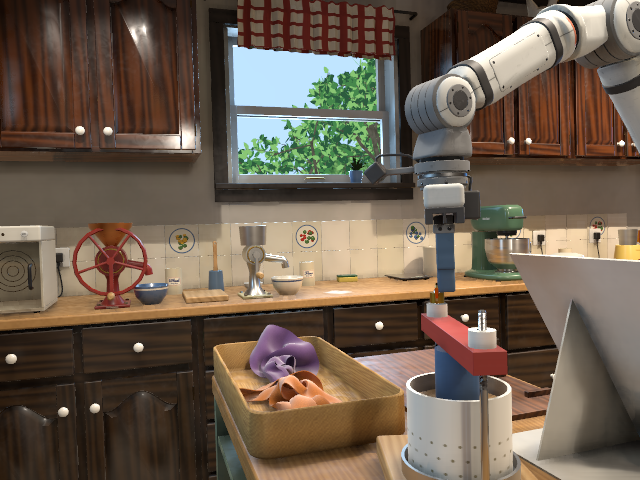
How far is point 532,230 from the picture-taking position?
10.104ft

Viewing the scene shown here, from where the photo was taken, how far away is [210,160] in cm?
253.1

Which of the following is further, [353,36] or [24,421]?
[353,36]

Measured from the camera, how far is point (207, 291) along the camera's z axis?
7.149 feet

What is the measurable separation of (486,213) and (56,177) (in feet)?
6.402

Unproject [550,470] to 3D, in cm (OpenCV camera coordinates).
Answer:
(28.4, 28.4, 66.4)

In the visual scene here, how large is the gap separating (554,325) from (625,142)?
99.78 inches

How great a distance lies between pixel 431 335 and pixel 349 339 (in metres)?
1.499

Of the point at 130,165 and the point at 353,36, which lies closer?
the point at 130,165

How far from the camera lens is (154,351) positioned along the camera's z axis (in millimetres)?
1908

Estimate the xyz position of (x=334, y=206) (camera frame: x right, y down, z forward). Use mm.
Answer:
(73, -169, 2721)

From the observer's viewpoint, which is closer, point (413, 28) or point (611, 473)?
point (611, 473)

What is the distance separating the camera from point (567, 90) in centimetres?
273.3

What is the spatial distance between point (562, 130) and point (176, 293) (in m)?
2.042

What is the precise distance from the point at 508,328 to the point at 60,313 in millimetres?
1791

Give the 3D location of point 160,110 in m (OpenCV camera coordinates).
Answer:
(-0.633, -0.514, 2.141)

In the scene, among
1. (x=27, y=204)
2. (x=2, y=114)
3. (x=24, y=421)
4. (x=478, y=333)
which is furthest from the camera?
(x=27, y=204)

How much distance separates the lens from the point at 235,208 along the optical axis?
2.570 m

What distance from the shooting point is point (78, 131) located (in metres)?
2.023

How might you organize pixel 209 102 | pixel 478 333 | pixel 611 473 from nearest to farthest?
pixel 478 333
pixel 611 473
pixel 209 102

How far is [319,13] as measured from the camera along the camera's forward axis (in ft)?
8.417

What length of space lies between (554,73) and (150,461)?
2.533 metres

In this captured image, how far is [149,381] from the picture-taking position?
1.905 metres
